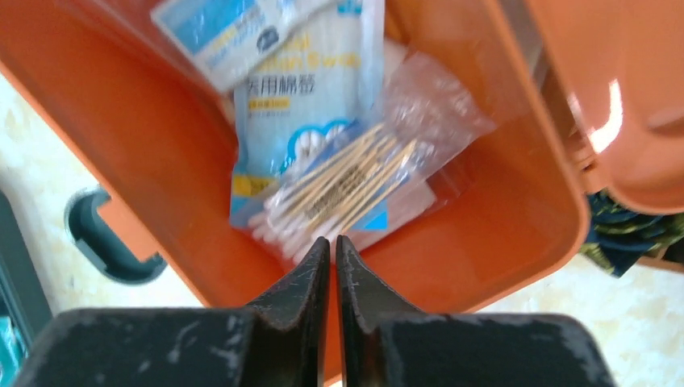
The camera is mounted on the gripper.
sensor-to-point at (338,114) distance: 0.193 m
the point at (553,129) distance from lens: 0.127 m
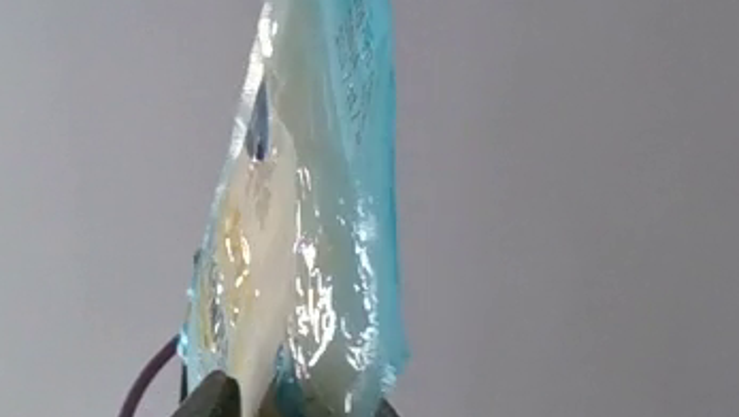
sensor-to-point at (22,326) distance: 0.713 m
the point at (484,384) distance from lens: 0.667 m
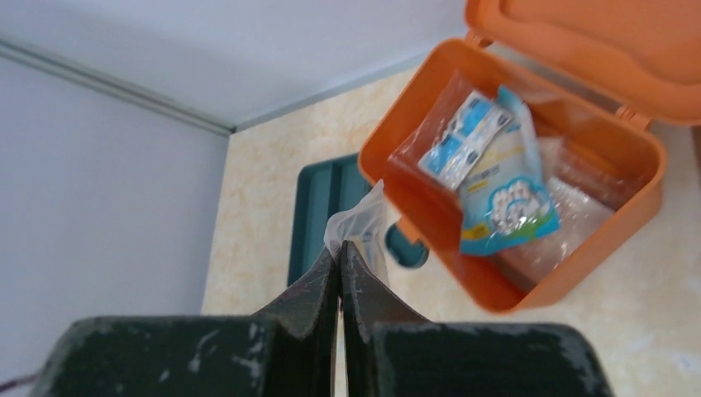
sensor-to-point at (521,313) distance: 0.356 m
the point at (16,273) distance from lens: 0.608 m
